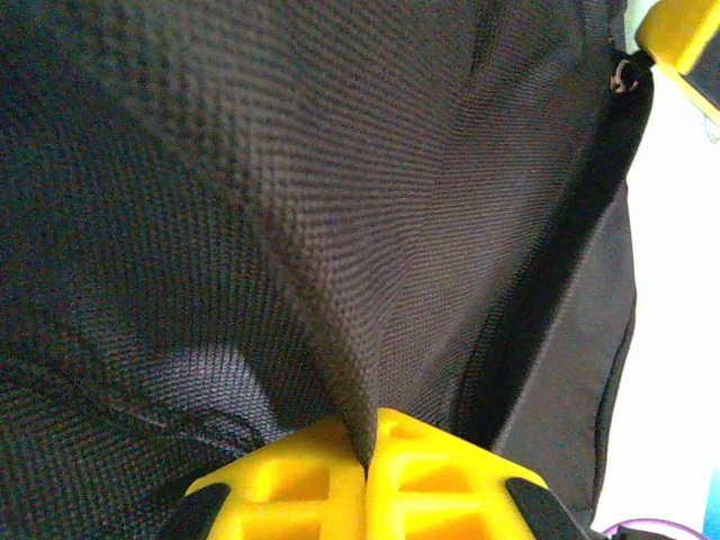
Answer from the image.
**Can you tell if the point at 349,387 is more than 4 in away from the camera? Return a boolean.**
false

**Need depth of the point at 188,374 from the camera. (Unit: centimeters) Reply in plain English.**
From where the picture was taken, the point at 188,374 is about 8.6 cm away.

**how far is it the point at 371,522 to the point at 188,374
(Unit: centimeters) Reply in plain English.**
A string stretched from the point at 371,522 to the point at 188,374 would measure 4.8 cm.

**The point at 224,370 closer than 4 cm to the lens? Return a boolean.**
false

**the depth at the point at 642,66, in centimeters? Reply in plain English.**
The range from the camera to the point at 642,66 is 17.9 cm.

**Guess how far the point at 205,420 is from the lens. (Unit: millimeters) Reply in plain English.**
From where the picture was taken, the point at 205,420 is about 90 mm away.

